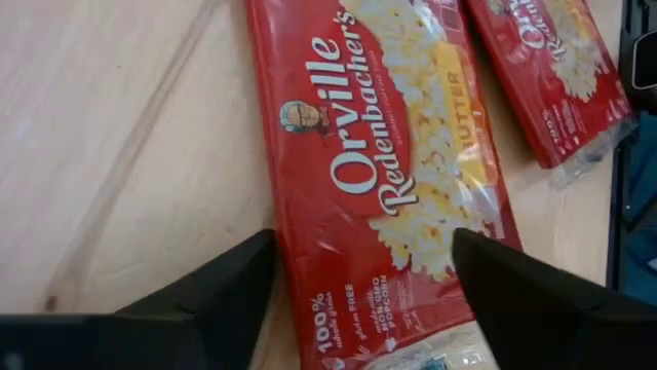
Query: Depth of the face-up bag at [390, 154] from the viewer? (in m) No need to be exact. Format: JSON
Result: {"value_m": 0.11}
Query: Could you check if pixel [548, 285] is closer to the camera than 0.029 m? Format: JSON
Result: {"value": false}
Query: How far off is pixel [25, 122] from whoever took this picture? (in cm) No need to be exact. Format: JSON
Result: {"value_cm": 8}
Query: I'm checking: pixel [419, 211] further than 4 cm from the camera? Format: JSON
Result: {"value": true}
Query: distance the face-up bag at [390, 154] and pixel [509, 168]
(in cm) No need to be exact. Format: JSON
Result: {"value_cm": 8}
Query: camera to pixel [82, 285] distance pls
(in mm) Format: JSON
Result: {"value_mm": 81}
